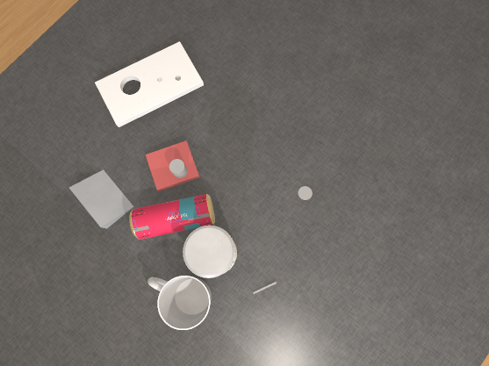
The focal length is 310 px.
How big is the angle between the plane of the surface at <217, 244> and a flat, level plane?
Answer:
~0 degrees
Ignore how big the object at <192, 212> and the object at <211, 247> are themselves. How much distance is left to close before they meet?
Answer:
~0.4 in
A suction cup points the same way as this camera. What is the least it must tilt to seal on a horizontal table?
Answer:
~14 degrees
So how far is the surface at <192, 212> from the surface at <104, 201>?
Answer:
~6.7 in
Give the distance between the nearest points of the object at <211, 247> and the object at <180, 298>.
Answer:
~0.3 in
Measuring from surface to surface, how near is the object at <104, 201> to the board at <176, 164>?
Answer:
~2.0 in
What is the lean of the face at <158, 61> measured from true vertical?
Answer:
~90 degrees
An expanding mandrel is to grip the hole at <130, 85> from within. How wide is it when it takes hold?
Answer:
~1.5 in
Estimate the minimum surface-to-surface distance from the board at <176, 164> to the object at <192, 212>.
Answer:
~1.2 in
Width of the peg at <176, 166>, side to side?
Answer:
~1.0 in
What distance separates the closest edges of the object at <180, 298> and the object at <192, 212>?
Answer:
~2.6 in
